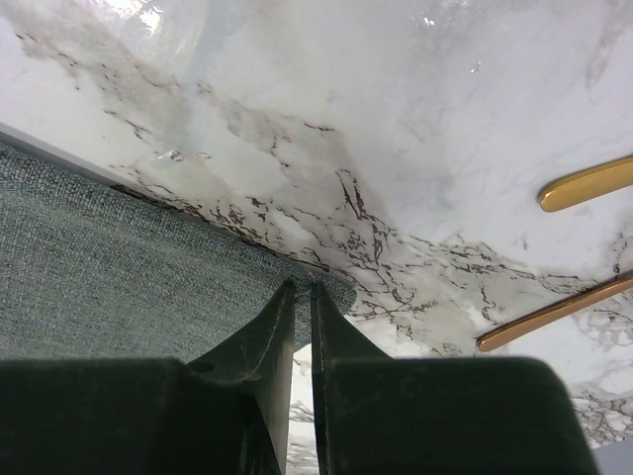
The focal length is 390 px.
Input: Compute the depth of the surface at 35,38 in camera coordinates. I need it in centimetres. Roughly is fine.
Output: approx. 9 centimeters
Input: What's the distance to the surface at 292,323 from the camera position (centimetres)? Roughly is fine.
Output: approx. 14 centimeters
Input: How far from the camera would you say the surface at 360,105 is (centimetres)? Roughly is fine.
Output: approx. 10 centimeters
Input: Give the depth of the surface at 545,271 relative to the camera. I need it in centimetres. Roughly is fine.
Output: approx. 15 centimeters
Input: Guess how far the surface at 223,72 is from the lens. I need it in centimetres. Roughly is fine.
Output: approx. 10 centimeters
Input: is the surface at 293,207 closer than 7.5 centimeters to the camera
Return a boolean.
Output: false
